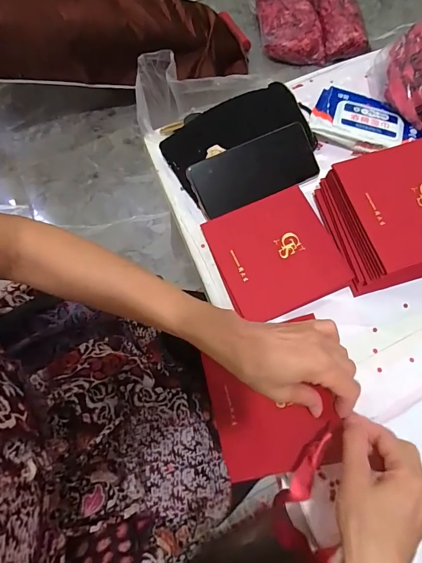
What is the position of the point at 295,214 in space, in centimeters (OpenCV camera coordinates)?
(10.8, -8.7, 43.5)

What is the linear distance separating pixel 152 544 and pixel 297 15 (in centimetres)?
175.8

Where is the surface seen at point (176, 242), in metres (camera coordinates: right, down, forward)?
(-0.064, -0.080, 0.683)

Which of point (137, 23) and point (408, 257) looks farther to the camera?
point (137, 23)

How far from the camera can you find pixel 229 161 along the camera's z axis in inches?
17.35

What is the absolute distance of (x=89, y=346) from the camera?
452 mm

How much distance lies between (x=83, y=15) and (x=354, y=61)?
41.26 inches

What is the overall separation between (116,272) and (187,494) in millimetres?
319

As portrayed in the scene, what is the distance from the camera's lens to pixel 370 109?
1.500 feet

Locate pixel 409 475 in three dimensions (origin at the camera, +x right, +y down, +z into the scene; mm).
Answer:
(155, 147, 287)

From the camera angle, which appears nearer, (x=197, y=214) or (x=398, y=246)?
(x=398, y=246)

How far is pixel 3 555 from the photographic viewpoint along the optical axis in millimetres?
261

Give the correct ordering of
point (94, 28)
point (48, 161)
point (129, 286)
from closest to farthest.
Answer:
point (129, 286) < point (94, 28) < point (48, 161)

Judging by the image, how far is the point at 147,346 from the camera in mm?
504

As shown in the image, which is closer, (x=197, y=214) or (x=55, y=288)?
(x=55, y=288)

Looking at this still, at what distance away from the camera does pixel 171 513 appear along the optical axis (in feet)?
1.563

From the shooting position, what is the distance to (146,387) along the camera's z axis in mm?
491

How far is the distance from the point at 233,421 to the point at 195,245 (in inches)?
7.92

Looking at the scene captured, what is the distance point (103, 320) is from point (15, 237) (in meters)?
0.197

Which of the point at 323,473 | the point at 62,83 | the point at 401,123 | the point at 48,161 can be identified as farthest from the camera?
the point at 48,161

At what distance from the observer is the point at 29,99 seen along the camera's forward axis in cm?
151.2

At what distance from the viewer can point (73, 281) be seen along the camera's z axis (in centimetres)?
33.4

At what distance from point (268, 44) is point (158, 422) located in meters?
1.502
